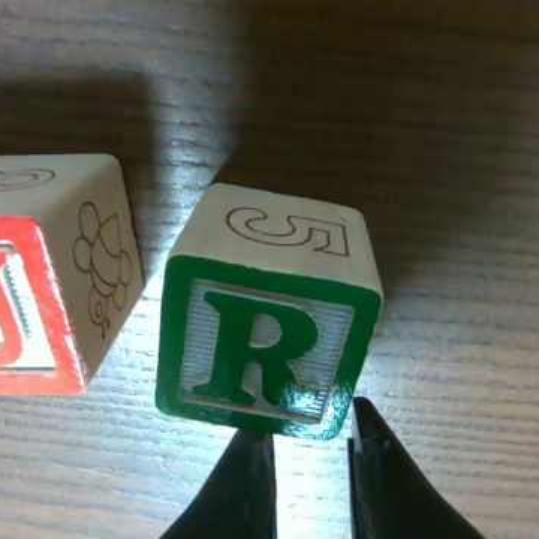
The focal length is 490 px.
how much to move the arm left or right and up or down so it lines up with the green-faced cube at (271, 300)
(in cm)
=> Just 0.4 centimeters to the left and 3.8 centimeters up.
